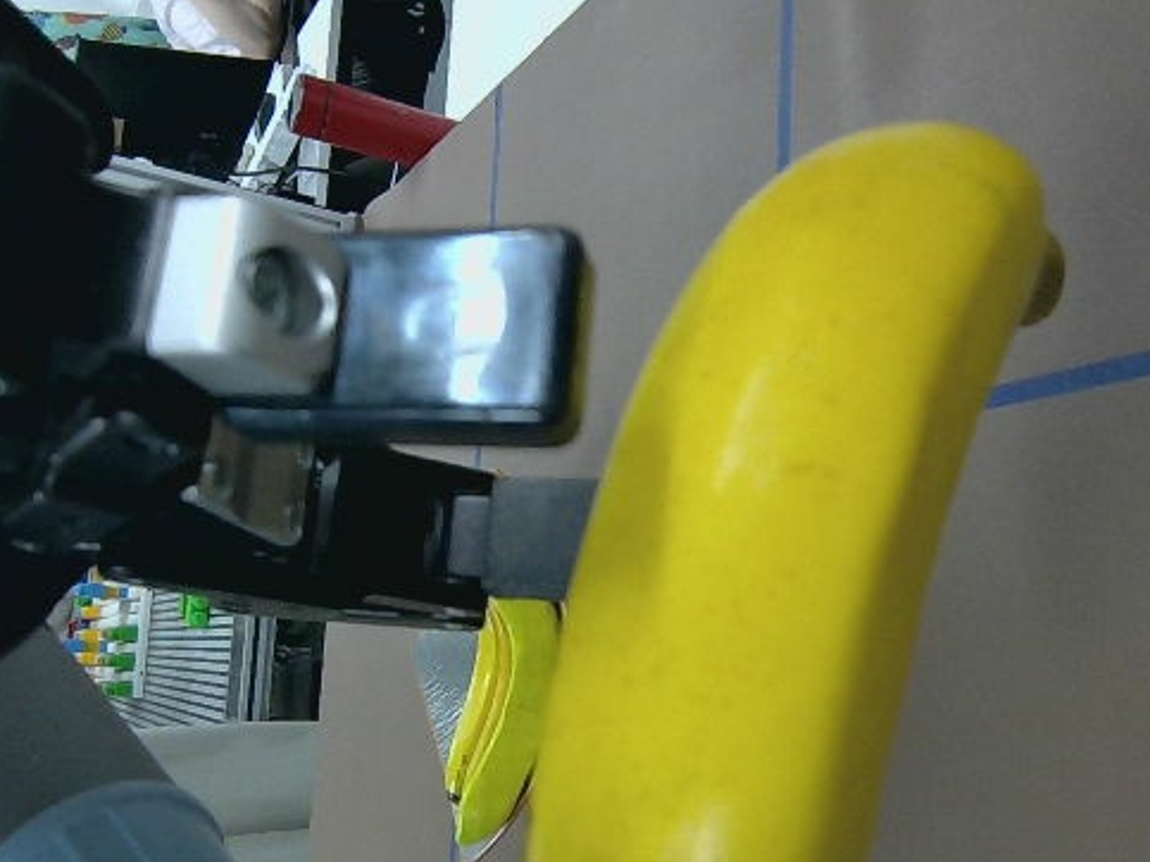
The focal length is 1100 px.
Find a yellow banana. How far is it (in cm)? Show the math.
Position in the image: (782, 472)
Opposite edges: (576, 570), (908, 657)
Span in the image = √((908 - 576)² + (657 - 570)²) = 343 px
Real span ≈ 3.7 cm
Depth = focal length · real span / span in the image = 1100 · 3.7 / 343 = 11.9 cm
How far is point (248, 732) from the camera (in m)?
1.77
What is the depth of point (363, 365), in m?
0.11
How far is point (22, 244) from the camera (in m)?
0.10
